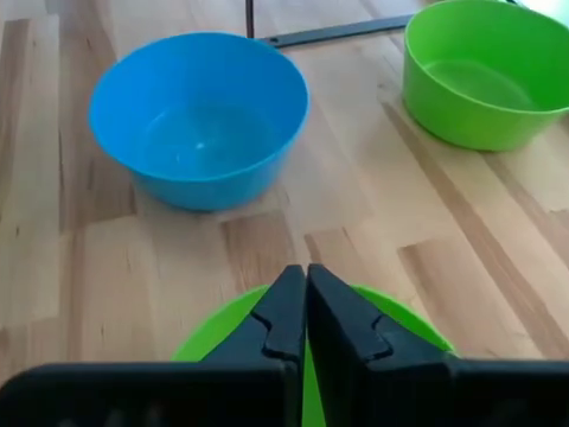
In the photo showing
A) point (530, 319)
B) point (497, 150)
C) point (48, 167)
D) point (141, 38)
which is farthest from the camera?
point (141, 38)

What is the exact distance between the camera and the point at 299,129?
0.200 m

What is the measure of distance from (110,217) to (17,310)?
0.066 metres

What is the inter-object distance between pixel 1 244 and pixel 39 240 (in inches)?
0.81

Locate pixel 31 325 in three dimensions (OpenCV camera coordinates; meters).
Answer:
(-0.126, 0.056, 0.184)

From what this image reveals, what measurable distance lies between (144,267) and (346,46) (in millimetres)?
242

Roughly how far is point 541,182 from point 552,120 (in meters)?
0.042

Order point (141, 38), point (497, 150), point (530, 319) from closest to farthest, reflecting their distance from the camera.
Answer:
point (530, 319) < point (497, 150) < point (141, 38)

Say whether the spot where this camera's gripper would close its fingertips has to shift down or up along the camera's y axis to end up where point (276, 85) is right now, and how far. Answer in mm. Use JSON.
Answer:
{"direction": "up", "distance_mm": 99}

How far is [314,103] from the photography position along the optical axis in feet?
0.927

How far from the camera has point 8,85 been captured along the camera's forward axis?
0.911 ft

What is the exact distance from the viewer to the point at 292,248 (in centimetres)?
21.6

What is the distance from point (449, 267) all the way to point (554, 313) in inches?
2.19

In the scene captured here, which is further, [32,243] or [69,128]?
[69,128]

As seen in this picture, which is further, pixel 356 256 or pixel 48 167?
pixel 48 167

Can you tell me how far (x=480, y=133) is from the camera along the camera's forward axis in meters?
0.243

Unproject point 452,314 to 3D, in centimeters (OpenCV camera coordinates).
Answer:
(8.6, 5.2, 20.0)

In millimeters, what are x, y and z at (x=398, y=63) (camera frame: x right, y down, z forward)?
(92, -121, 314)

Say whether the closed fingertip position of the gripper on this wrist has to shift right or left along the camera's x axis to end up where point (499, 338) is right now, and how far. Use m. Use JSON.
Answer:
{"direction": "right", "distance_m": 0.101}

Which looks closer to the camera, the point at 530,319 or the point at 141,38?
the point at 530,319

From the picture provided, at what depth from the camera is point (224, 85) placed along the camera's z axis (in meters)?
0.261

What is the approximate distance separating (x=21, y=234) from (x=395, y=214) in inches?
8.55

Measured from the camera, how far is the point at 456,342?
193mm

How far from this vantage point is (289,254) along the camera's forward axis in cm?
21.4

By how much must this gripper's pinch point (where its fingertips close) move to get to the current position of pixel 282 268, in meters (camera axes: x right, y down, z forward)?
(-0.008, 0.011, 0.100)

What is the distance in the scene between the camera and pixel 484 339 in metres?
0.194

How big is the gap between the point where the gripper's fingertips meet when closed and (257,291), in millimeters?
50
